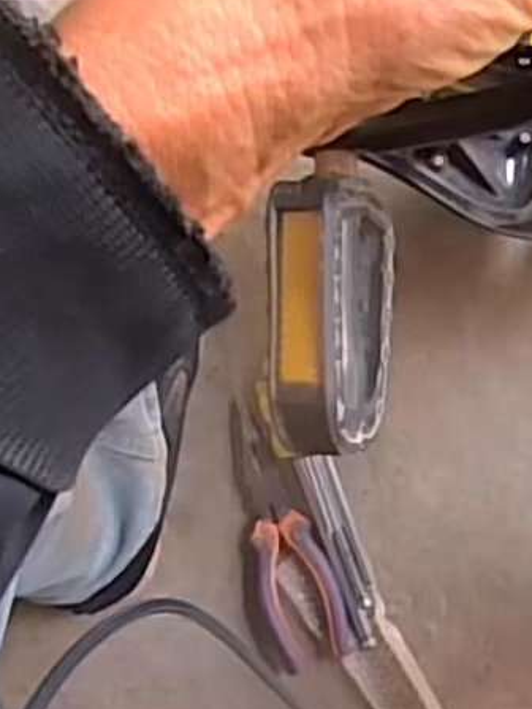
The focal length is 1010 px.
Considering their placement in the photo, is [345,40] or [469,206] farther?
[469,206]

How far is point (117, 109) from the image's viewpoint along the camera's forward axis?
0.162 meters

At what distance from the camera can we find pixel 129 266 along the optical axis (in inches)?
7.03

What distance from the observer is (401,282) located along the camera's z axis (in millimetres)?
685

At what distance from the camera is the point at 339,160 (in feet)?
1.019

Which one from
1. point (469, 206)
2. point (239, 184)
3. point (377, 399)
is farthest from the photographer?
point (469, 206)

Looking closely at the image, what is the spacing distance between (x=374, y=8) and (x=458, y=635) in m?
0.609

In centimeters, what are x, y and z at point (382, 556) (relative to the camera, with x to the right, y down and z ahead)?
(8.2, 14.2, 70.1)

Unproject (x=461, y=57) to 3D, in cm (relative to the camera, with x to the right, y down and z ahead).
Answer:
(3.4, -5.1, 17.3)

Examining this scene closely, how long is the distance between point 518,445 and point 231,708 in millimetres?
267

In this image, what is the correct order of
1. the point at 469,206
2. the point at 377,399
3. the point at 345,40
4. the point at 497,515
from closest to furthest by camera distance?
1. the point at 345,40
2. the point at 377,399
3. the point at 469,206
4. the point at 497,515

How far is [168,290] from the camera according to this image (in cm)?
18.8

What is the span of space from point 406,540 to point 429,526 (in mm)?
19

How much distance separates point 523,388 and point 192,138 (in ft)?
1.847

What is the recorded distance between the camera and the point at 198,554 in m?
0.704

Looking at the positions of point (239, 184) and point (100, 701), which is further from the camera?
point (100, 701)

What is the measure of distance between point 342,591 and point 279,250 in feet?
1.431

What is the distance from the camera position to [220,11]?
16.1cm

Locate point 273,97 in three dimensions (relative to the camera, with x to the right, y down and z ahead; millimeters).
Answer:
(1, -43, 168)

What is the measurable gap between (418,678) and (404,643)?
0.026 m

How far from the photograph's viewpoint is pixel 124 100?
162mm

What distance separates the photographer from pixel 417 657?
701mm

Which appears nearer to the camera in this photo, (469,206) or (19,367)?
(19,367)
